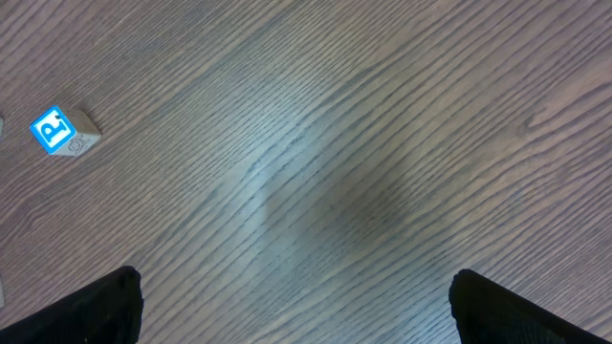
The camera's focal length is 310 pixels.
**how far is the blue-lettered cube near (58, 131) in front of gripper along the direction its pointing
In centimetres, please. Number only.**
16.6

**Do you need to move left to be aligned with the blue-lettered cube near (58, 131)? True or false?**
true

